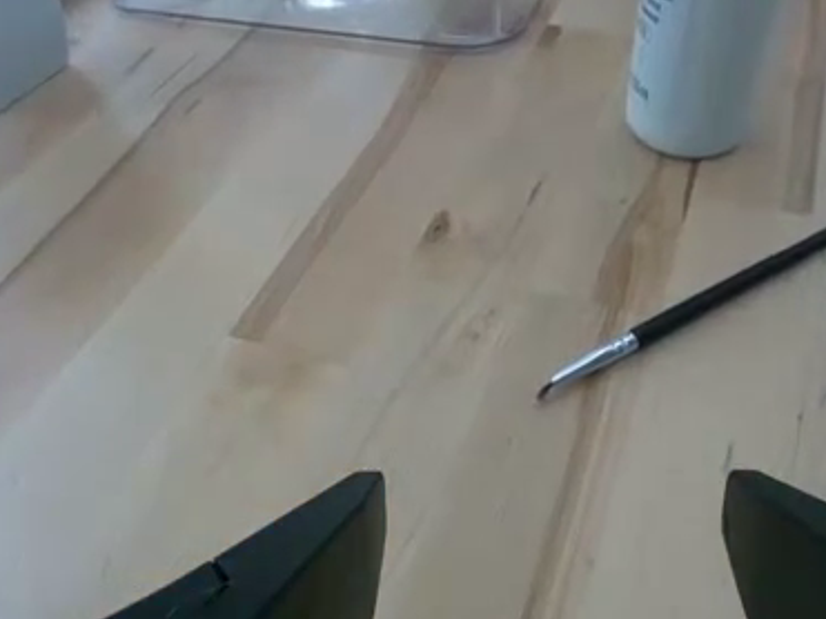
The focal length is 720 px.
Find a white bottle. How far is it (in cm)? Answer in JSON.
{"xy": [706, 10], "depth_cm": 23.1}
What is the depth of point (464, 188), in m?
0.269
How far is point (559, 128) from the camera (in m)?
0.289
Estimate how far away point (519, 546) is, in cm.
18.1
